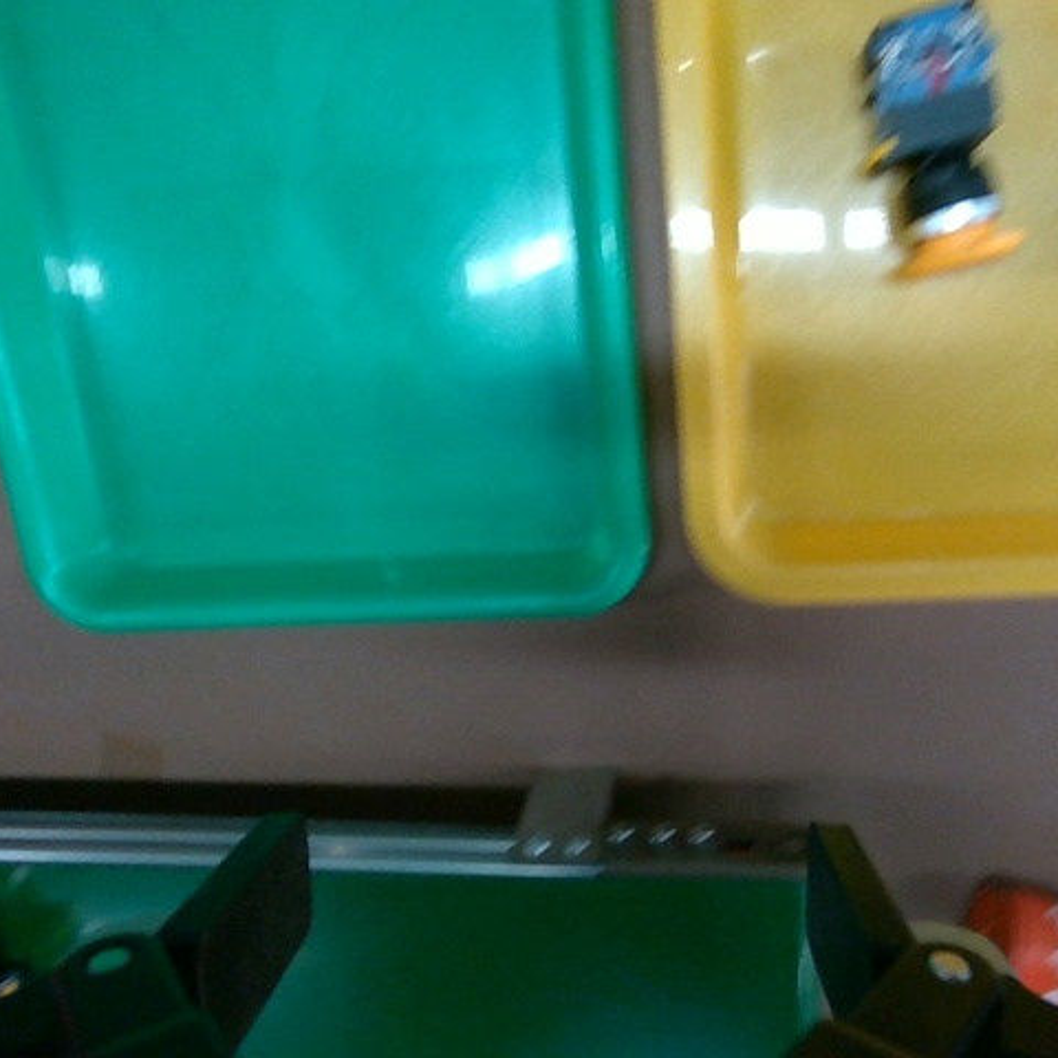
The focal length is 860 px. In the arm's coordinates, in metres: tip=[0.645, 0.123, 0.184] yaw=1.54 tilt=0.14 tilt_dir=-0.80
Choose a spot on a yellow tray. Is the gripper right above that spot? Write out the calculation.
Yellow tray: at (992, 430)
Spot straight below the gripper: (633, 595)
Error right in the image: about 0.133 m
Error up in the image: about 0.061 m
Image right, in the arm's axes = (cos(yaw), sin(yaw)) = (cos(1.54), sin(1.54)) = (0.031, 1.000)
Image up, in the arm's axes = (-sin(yaw), cos(yaw)) = (-1.000, 0.031)
Move = error right * image right + error up * image up = 0.133 * (0.031, 1.000) + 0.061 * (-1.000, 0.031) = (-0.057, 0.135) m
New position = tip + move = (0.645, 0.123) + (-0.057, 0.135) = (0.588, 0.258) m
Distance to move = sqrt((-0.057)^2 + 0.135^2) = 0.147 m
Lined up (within 0.02 m)? 0.147 >= 0.02, so no
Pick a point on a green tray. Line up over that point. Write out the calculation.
Green tray: at (287, 254)
Spot straight below the gripper: (633, 595)
Error right in the image: about -0.133 m
Error up in the image: about 0.128 m
Image right, in the arm's axes = (cos(yaw), sin(yaw)) = (cos(1.54), sin(1.54)) = (0.031, 1.000)
Image up, in the arm's axes = (-sin(yaw), cos(yaw)) = (-1.000, 0.031)
Move = error right * image right + error up * image up = -0.133 * (0.031, 1.000) + 0.128 * (-1.000, 0.031) = (-0.132, -0.129) m
New position = tip + move = (0.645, 0.123) + (-0.132, -0.129) = (0.513, -0.006) m
Distance to move = sqrt((-0.132)^2 + (-0.129)^2) = 0.185 m
Lined up before the move (within 0.02 m)? 0.185 >= 0.02, so no
